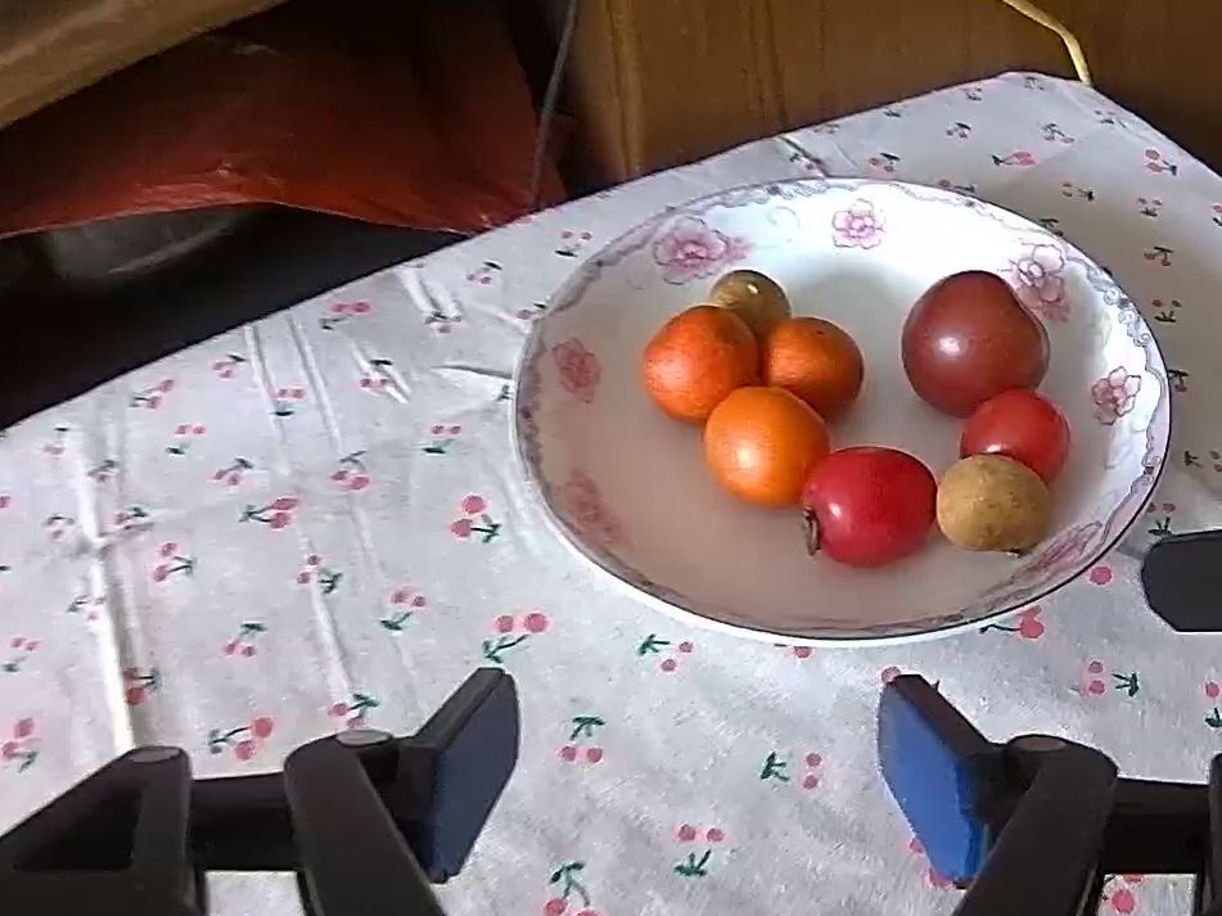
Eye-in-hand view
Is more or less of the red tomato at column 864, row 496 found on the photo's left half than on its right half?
less
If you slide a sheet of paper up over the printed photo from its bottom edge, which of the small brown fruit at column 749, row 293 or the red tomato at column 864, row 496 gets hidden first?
the red tomato
